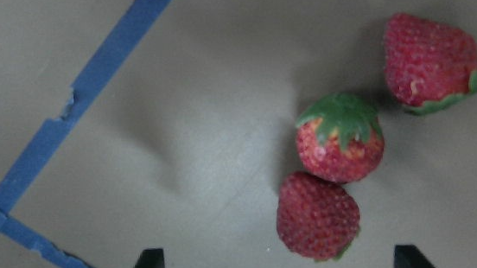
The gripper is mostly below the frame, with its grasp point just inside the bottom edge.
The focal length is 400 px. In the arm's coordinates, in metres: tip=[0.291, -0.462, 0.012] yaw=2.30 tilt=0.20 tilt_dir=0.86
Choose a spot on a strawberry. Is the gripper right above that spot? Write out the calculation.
Strawberry: at (434, 67)
Where the gripper would land: (273, 231)
Gap right in the image: about 0.049 m
Gap up in the image: about 0.079 m
Image right, in the arm's axes = (cos(yaw), sin(yaw)) = (cos(2.30), sin(2.30)) = (-0.666, 0.746)
Image up, in the arm's axes = (-sin(yaw), cos(yaw)) = (-0.746, -0.666)
Move = gap right * image right + gap up * image up = 0.049 * (-0.666, 0.746) + 0.079 * (-0.746, -0.666) = (-0.092, -0.016) m
Target = tip + move = (0.291, -0.462) + (-0.092, -0.016) = (0.199, -0.478) m
Distance to move = sqrt((-0.092)^2 + (-0.016)^2) = 0.093 m
Lined up (within 0.02 m)? 0.093 >= 0.02, so no
